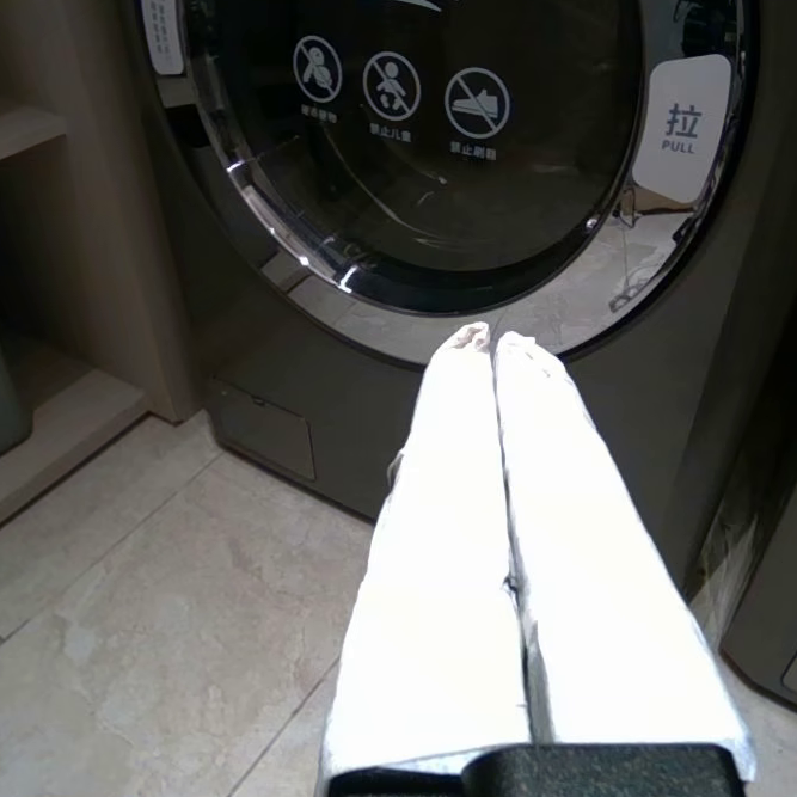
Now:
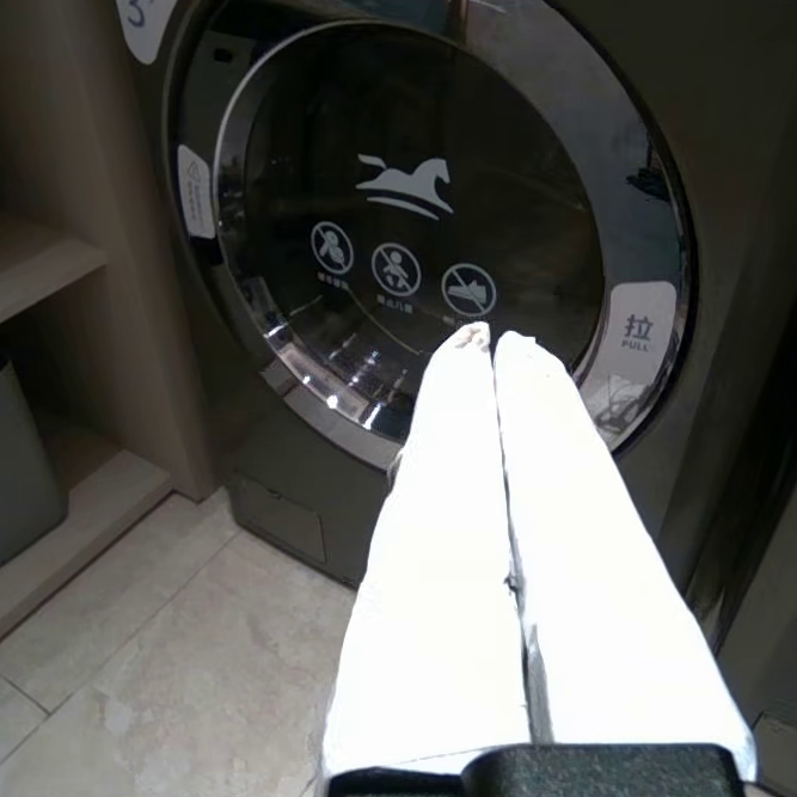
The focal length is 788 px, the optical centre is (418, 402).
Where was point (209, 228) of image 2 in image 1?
[177, 62]
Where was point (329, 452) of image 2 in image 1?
[316, 338]
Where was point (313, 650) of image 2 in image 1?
[301, 573]
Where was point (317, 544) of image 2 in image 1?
[306, 458]
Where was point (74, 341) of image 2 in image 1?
[38, 239]
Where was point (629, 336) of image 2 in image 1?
[671, 134]
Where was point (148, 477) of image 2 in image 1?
[121, 394]
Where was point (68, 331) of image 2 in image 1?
[32, 227]
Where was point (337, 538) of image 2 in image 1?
[327, 448]
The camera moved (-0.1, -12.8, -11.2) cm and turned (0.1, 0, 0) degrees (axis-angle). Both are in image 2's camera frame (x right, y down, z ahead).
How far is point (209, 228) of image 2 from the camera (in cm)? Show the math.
Match in image 1: (177, 62)
Lens distortion: small
Without the rotation = (177, 62) rotated by (-0.1, 0, 0) degrees = (177, 64)
Shift in y = 64 - 228 = -164 px
Pixels from centre = 64 - 402 = -338 px
Depth = (focal length × move down - pixels from centre × move ahead) / shift = (788 × (-12.8) - (-338) × (-11.2)) / (-164) = (-10086.4 - 3785.6) / (-164) = -13872 / (-164) = 84.6 cm
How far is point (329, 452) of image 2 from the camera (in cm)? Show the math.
Match in image 1: (316, 338)
Lens distortion: small
Without the rotation = (316, 338) rotated by (-0.1, 0, 0) degrees = (316, 339)
Shift in y = 339 - 452 = -113 px
Pixels from centre = 339 - 402 = -63 px
Depth = (focal length × move down - pixels from centre × move ahead) / shift = (788 × (-12.8) - (-63) × (-11.2)) / (-113) = (-10086.4 - 705.6) / (-113) = -10792 / (-113) = 95.5 cm
